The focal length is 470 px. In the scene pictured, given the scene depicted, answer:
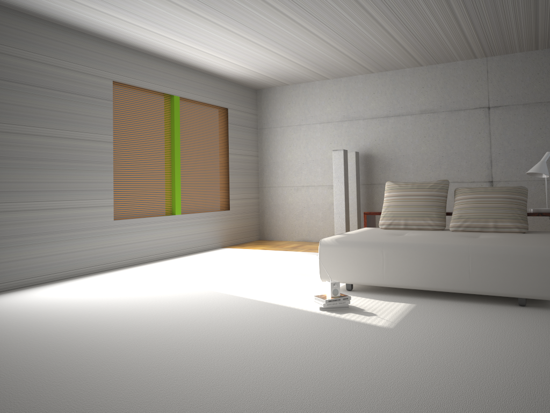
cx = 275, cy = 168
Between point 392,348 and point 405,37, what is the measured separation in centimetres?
483

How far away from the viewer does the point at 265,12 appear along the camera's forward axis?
564cm

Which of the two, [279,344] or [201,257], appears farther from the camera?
[201,257]

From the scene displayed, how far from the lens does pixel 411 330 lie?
3.45 metres

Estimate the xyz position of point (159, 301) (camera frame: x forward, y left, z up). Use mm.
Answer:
(4539, 1101, -1269)

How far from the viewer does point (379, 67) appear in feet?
27.4

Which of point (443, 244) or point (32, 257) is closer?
point (443, 244)

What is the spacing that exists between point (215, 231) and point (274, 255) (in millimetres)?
1504

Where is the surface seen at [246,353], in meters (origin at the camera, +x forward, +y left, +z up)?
(3.05, 0.18, -1.18)

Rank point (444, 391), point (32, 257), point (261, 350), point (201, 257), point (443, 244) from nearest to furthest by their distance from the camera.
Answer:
point (444, 391), point (261, 350), point (443, 244), point (32, 257), point (201, 257)

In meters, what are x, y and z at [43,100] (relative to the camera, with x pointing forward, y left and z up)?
(5.65, 2.75, 0.81)

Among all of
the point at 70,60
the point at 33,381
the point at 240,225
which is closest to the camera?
the point at 33,381

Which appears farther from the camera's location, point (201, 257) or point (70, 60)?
point (201, 257)

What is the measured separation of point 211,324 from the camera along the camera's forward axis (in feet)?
12.2

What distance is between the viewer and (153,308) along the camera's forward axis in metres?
4.25

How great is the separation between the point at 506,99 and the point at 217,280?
548 centimetres

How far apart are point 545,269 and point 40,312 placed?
4.34 meters

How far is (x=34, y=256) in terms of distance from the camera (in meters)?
5.47

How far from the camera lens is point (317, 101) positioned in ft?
30.5

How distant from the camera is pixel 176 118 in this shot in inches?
305

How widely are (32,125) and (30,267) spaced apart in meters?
1.63

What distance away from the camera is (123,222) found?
21.9 feet

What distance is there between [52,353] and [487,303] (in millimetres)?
3517
